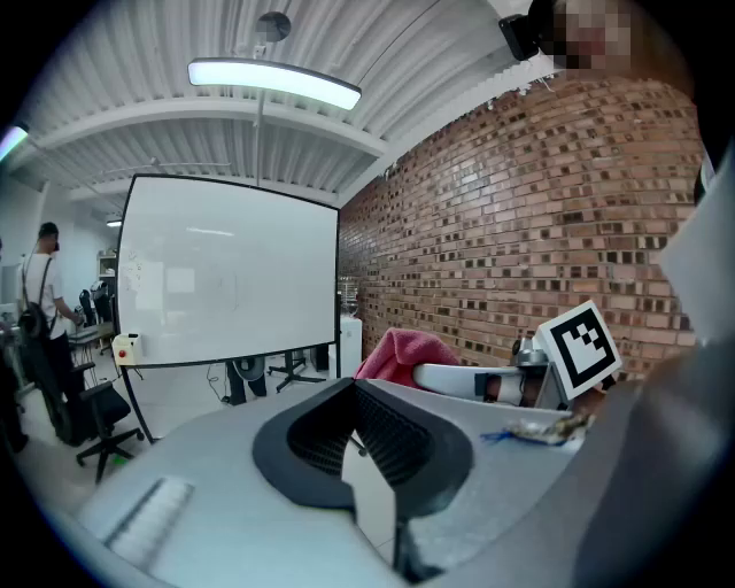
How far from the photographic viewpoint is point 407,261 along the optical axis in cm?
135.2

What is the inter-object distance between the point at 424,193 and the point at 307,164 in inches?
67.50

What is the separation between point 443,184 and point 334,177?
1815 millimetres

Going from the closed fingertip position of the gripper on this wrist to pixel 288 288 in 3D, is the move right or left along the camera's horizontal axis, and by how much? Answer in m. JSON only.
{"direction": "left", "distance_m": 0.475}

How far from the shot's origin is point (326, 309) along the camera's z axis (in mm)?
1085

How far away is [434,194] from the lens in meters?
1.10

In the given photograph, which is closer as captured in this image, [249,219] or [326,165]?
[249,219]

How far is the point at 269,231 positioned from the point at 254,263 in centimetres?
18.7

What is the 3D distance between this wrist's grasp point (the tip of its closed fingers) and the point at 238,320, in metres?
0.94

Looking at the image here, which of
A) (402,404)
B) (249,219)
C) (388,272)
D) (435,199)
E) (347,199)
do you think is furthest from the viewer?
(347,199)

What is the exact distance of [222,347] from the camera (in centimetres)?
69.0

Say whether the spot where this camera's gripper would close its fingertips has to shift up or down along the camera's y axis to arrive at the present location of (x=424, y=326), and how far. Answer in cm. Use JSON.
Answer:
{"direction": "down", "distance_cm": 19.1}

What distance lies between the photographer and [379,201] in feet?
5.28

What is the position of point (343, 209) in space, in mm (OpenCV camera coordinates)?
(-402, -1180, 2278)

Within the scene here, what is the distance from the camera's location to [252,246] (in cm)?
75.5

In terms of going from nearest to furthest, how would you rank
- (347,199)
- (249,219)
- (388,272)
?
(249,219) → (388,272) → (347,199)

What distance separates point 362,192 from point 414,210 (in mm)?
942

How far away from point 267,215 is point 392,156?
1353 mm

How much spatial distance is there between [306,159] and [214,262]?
1916 millimetres

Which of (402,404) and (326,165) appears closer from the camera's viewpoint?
(402,404)

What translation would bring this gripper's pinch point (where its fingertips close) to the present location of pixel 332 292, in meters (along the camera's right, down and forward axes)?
(-0.268, -0.060, 0.993)

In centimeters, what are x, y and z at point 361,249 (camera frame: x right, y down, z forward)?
(-12.6, -48.6, 189.1)

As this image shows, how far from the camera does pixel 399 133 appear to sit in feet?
4.60

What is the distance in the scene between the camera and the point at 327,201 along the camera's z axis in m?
2.78

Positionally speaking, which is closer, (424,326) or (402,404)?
(402,404)

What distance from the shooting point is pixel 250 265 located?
76.2 cm

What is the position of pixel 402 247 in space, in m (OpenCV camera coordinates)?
(0.247, -0.378, 1.385)
